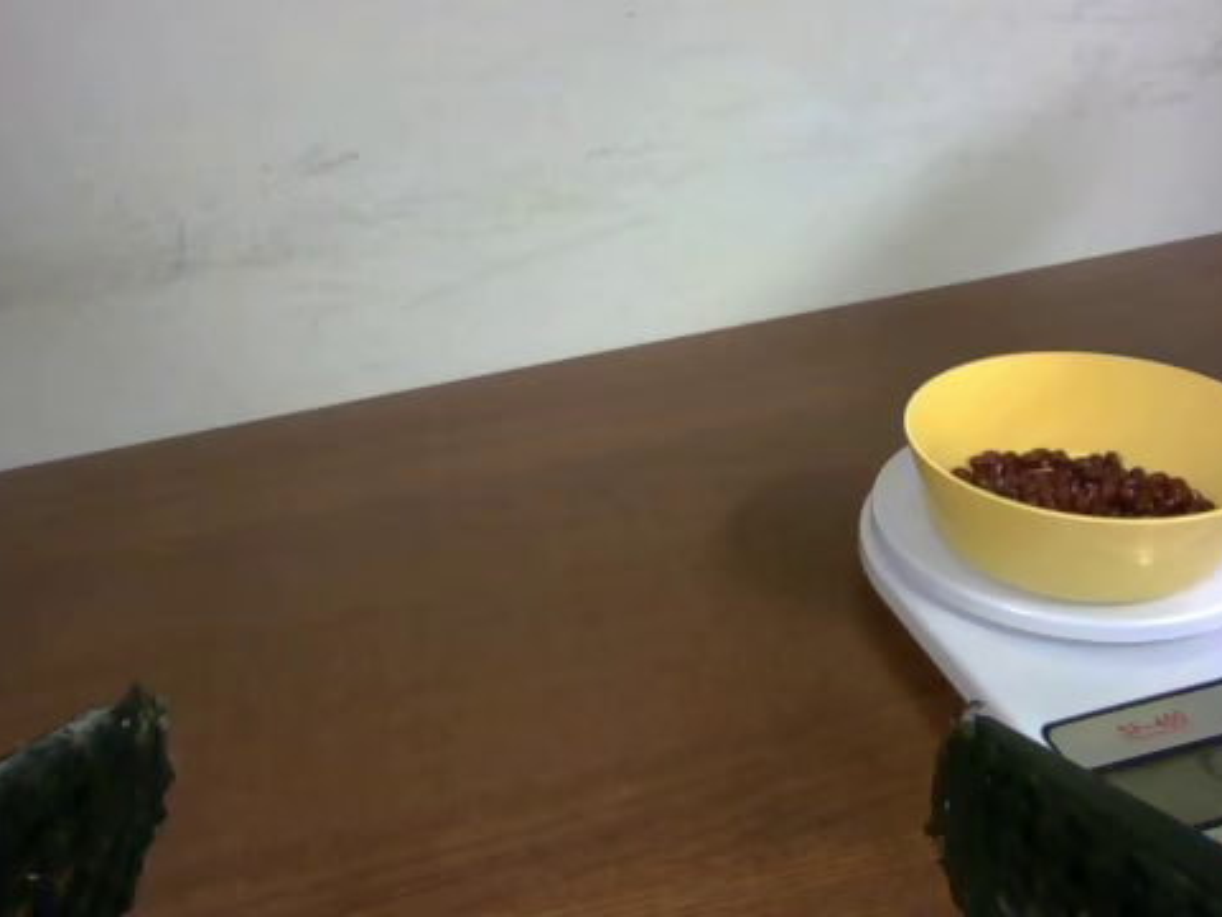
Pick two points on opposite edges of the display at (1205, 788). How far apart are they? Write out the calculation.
True size ≈ 2.0 cm
Edges: (1197, 750), (1213, 819)
Apparent size = √((1213 − 1197)² + (819 − 750)²) = 71 px
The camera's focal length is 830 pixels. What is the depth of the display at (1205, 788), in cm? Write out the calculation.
Distance from the camera = focal length × true size / apparent size = 830 × 2.0 / 71 = 23.4 cm
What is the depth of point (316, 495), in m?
0.51
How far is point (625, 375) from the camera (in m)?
0.59
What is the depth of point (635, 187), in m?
0.58
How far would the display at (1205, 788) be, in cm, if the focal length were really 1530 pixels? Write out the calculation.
Distance from the camera = focal length × true size / apparent size = 1530 × 2.0 / 71 = 43.1 cm
